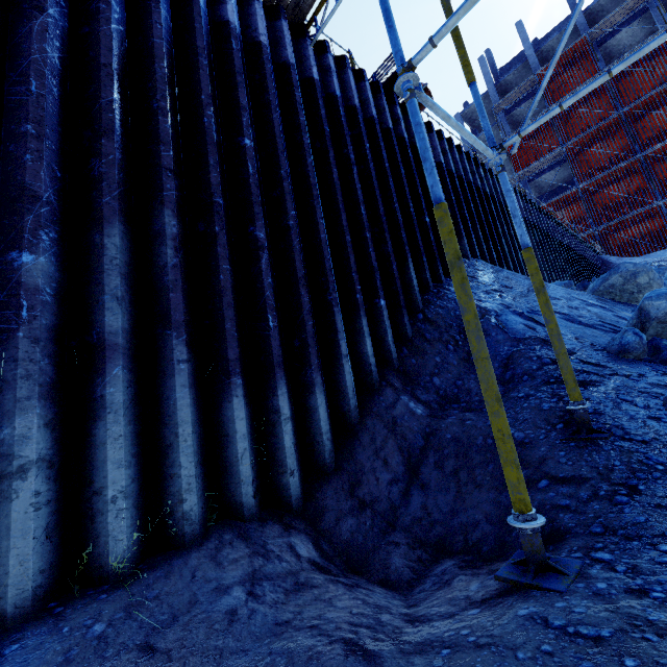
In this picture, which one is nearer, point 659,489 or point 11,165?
point 659,489

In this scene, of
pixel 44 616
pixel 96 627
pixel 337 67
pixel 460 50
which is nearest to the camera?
pixel 96 627

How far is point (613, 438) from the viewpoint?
2.61 metres

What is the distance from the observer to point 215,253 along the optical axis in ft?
11.5

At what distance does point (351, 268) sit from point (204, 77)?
2.96 meters

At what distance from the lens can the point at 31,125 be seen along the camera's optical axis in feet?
8.98

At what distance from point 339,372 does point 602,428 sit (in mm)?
2609

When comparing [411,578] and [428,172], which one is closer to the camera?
[428,172]

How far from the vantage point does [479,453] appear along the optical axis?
3.18 m

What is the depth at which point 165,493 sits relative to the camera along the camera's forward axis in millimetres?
2695

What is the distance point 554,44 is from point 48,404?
155 feet

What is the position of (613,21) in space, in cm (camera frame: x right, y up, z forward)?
(2275, 2537, 2711)

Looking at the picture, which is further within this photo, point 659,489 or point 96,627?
point 659,489

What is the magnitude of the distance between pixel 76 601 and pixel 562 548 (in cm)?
297

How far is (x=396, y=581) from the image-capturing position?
2.46 meters

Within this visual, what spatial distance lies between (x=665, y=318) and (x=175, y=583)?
578cm

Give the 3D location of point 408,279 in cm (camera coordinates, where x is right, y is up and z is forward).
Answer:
(131, 94, 586)

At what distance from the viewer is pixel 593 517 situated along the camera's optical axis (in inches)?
80.3

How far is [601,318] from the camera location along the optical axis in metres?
5.53

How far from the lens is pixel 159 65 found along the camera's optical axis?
12.2 feet

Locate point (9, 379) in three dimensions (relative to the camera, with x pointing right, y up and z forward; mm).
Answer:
(-2191, -314, 2258)

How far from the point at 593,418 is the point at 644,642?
2209mm

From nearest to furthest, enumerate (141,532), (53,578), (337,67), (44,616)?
(44,616) → (53,578) → (141,532) → (337,67)
